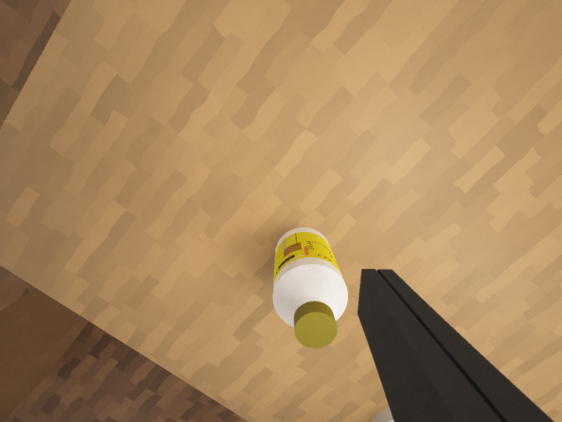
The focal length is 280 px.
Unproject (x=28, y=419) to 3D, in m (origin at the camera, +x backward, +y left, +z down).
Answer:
(-1.525, 1.374, 1.132)

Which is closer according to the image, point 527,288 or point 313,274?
point 313,274

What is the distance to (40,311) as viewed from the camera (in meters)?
0.99

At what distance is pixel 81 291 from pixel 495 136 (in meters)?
0.49

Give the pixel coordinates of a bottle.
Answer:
[308,287]

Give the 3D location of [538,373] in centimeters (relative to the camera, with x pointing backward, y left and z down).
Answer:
(-36.4, -33.5, 21.0)

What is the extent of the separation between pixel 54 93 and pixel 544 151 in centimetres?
49.2

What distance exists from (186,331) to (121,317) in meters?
0.08

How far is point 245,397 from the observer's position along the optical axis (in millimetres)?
376

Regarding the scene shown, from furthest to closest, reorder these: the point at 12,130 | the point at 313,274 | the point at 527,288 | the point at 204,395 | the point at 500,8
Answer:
the point at 204,395, the point at 527,288, the point at 12,130, the point at 500,8, the point at 313,274

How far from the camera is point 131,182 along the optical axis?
29.6 centimetres

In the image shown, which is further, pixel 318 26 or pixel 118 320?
pixel 118 320

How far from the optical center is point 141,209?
0.998 feet

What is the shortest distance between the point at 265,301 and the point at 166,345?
14.2cm

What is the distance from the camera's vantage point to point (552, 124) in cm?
27.9

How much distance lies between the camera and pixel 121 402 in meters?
1.49

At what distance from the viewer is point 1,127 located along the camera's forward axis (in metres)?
0.28

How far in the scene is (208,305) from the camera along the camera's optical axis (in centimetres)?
33.7
